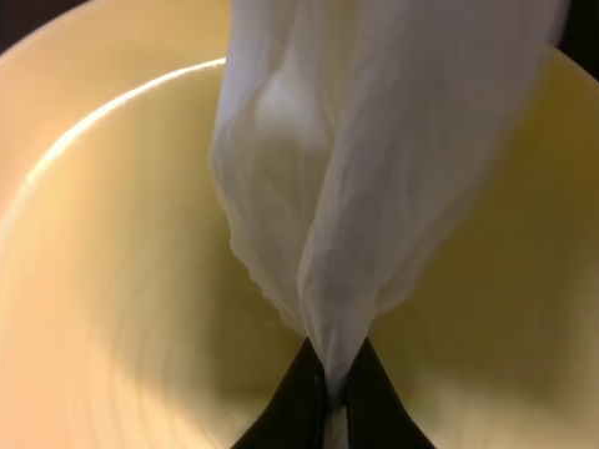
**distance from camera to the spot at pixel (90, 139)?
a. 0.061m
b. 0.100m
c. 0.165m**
b. 0.100m

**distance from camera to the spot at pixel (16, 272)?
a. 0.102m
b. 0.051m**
a. 0.102m

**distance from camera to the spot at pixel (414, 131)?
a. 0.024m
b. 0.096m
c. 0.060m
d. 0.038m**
b. 0.096m

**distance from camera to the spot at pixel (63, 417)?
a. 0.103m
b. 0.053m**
a. 0.103m

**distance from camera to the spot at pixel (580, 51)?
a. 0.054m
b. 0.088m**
b. 0.088m

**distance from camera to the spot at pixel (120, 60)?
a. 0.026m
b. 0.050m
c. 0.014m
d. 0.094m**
d. 0.094m

